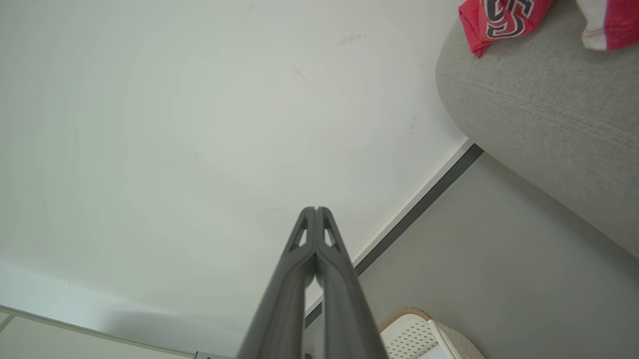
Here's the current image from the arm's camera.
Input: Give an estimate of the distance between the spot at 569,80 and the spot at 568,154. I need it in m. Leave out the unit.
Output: 0.059
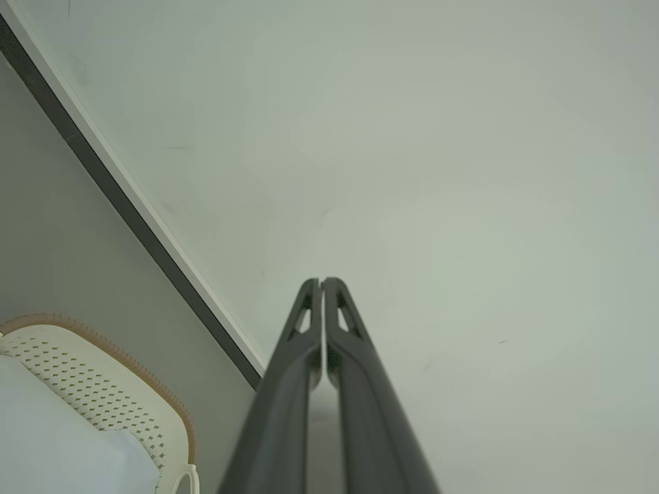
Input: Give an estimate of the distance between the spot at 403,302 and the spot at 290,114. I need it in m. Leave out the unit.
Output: 0.412
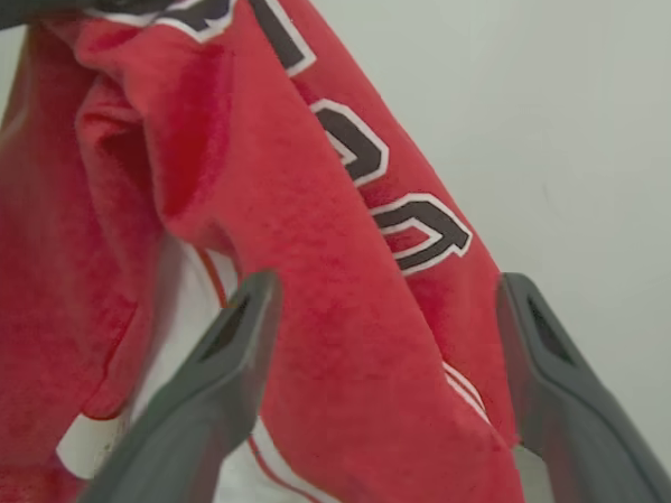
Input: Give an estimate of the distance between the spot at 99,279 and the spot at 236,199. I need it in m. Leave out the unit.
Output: 0.053
